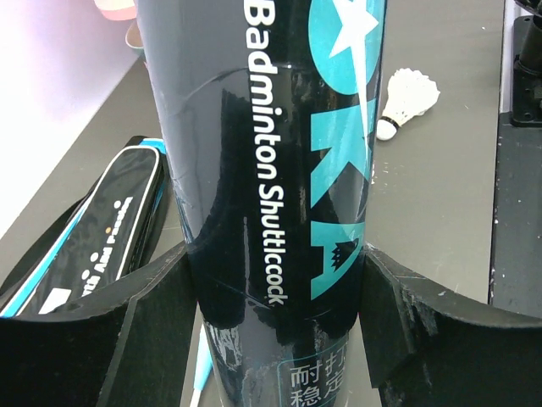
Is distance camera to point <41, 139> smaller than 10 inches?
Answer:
no
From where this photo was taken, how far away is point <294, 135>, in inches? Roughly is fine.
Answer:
approximately 3 inches
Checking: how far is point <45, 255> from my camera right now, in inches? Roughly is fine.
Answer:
approximately 19 inches
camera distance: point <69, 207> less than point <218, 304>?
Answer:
no
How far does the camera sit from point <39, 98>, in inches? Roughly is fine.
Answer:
approximately 24 inches
